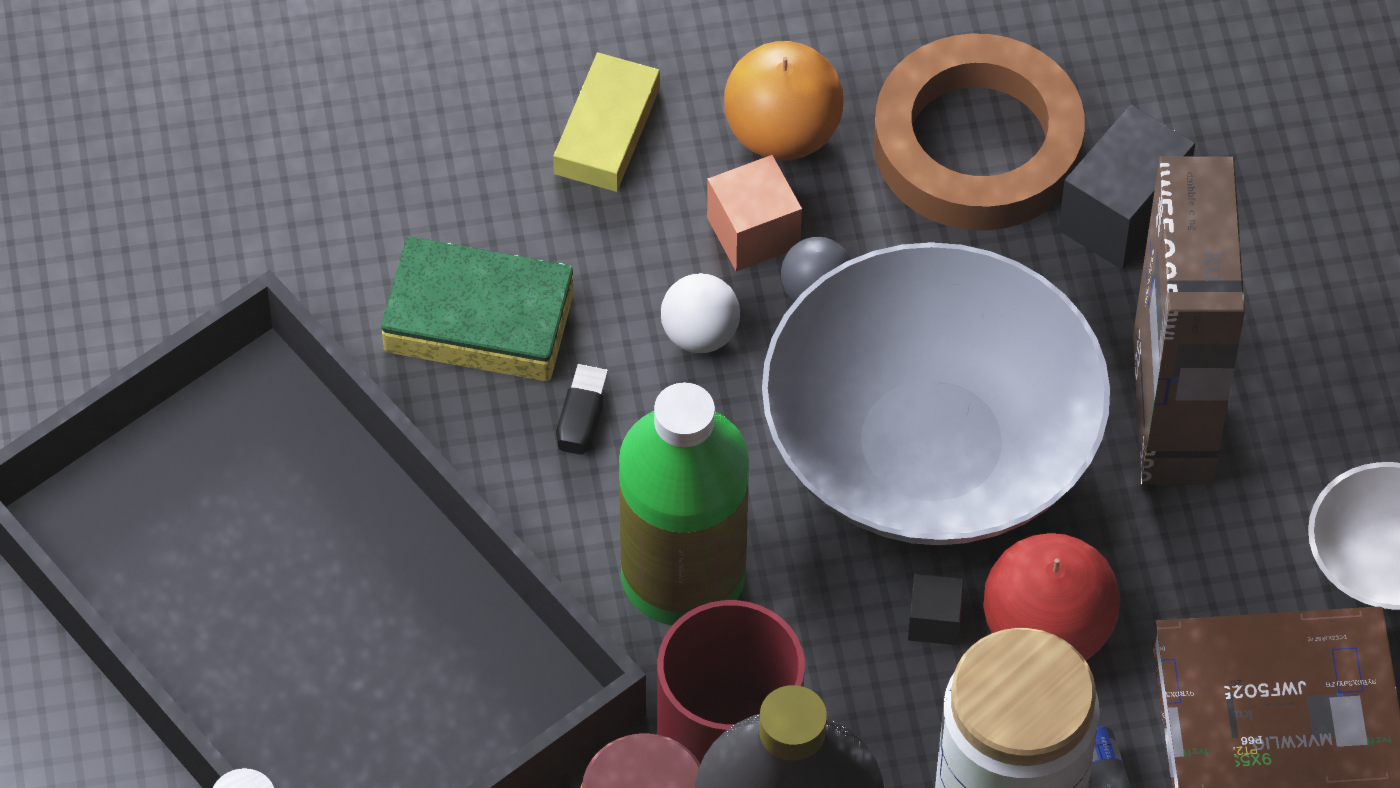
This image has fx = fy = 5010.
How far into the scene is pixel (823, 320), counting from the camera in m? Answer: 2.68 m
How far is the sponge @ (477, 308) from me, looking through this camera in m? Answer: 2.70 m
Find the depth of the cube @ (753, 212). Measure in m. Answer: 2.72 m
